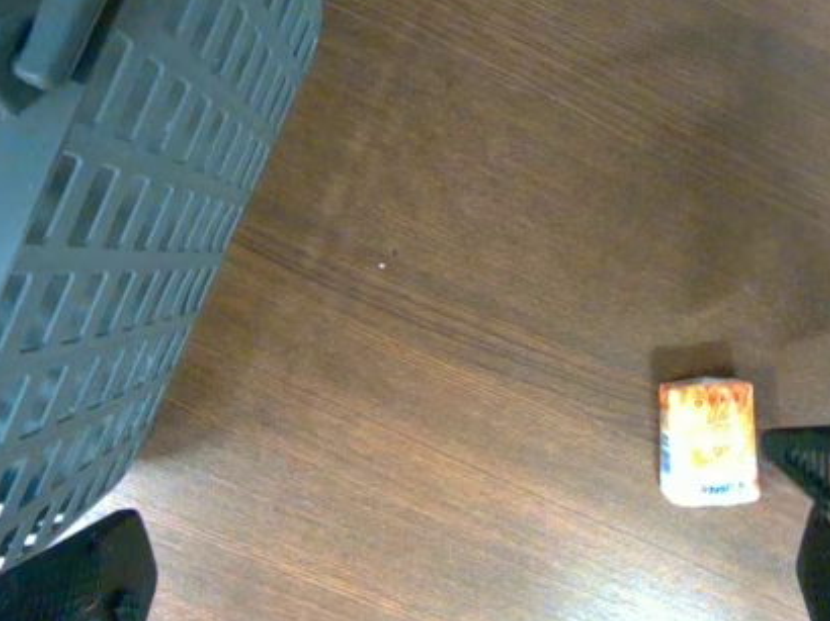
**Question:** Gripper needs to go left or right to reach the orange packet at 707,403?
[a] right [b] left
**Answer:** [a]

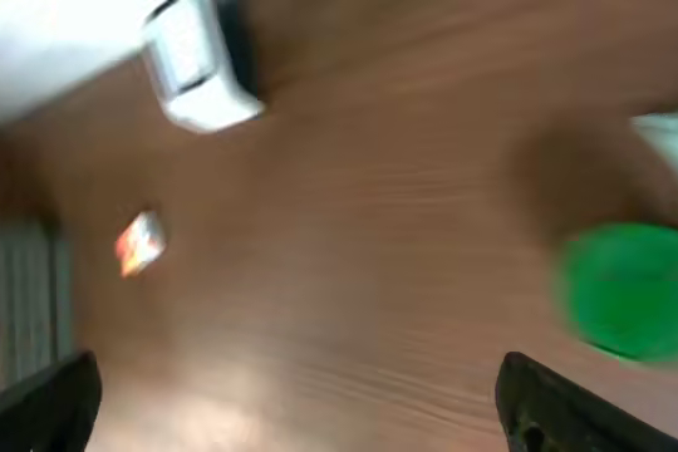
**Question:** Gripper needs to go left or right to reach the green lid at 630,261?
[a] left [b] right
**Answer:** [b]

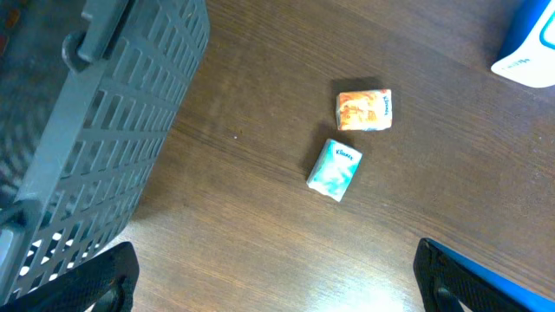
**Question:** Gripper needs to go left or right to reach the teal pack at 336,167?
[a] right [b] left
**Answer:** [a]

